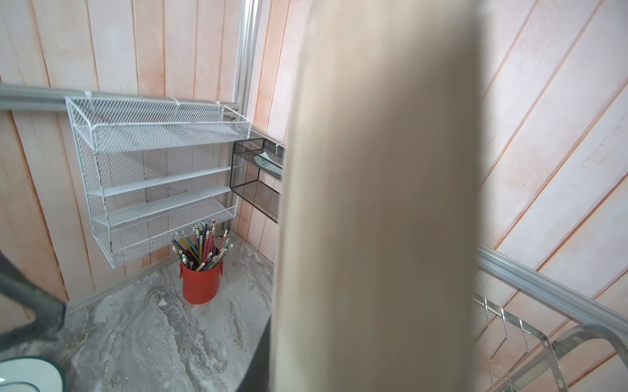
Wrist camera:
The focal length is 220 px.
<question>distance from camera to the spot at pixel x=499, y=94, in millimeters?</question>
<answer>381 mm.</answer>
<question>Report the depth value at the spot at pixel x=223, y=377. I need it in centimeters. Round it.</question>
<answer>47 cm.</answer>
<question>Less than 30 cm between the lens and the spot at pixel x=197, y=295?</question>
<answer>No.</answer>
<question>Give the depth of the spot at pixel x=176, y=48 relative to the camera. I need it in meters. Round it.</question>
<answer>0.50 m.</answer>
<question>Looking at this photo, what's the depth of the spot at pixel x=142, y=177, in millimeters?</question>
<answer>557 mm.</answer>
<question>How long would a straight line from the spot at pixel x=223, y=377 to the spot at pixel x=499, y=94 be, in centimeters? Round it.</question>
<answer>74 cm.</answer>
